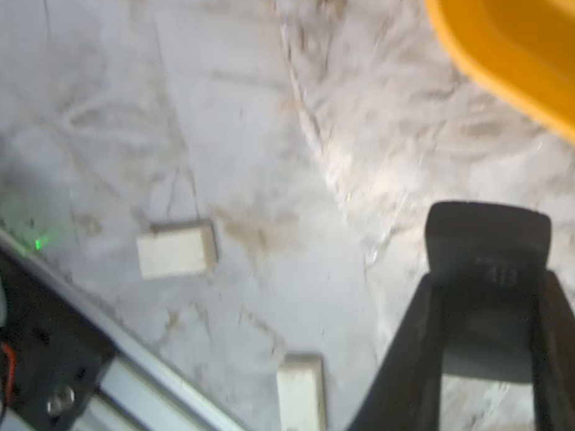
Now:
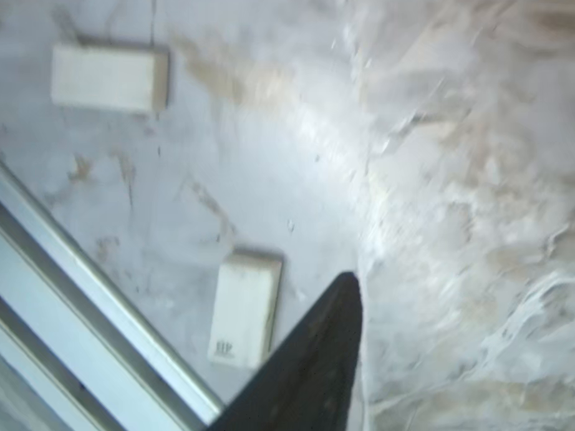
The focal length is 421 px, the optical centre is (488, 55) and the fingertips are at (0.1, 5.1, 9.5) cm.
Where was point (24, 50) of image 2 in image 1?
[119, 243]
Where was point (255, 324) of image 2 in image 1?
[309, 412]
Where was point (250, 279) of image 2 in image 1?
[298, 378]
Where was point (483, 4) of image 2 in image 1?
[421, 131]
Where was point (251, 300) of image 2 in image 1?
[303, 394]
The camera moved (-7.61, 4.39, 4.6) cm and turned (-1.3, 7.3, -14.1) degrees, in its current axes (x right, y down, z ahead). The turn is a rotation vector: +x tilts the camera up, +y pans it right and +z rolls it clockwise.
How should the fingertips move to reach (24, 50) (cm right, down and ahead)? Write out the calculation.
Match in image 1: (119, 243)
Lens distortion: small, but non-square pixels can throw off triangulation
Depth by eye ≈ 19.3 cm
Right of the camera = (x − centre x) × depth / focal length = (24 − 488) × 19.3 / 421 = -21.3 cm
Down from the camera = (y − centre y) × depth / focal length = (50 − 55) × 19.3 / 421 = -0.2 cm
Offset = (right, down, depth) − fingertips = (-21.3, -0.2, 19.3) − (0.1, 5.1, 9.5) = (-21.4, -5.3, 9.8) cm
Between the fingers? no
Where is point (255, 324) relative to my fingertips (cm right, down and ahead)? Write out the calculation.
Match in image 1: (309, 412)
Lens distortion: small, but non-square pixels can throw off triangulation
Depth by eye ≈ 19.1 cm
Right of the camera ≈ -10.6 cm
Down from the camera ≈ 11.4 cm
Offset = (right, down, depth) − fingertips = (-10.6, 11.4, 19.1) − (0.1, 5.1, 9.5) = (-10.7, 6.3, 9.6) cm
Between the fingers? no
